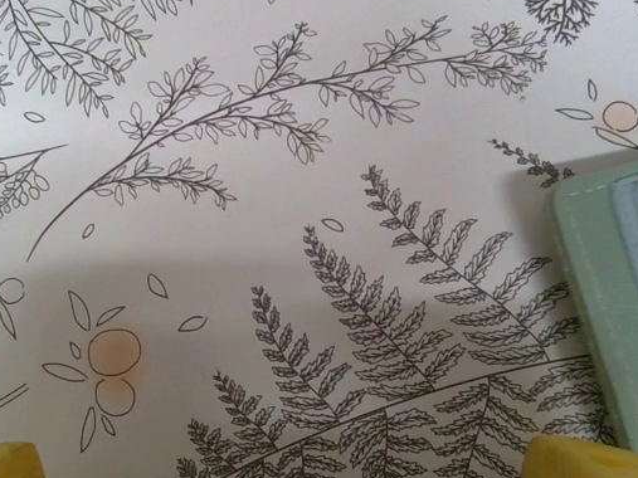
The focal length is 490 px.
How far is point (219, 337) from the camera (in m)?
0.111
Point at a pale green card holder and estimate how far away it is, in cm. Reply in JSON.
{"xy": [613, 215], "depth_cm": 9.6}
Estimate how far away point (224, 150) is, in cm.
11.7
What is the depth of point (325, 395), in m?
0.107
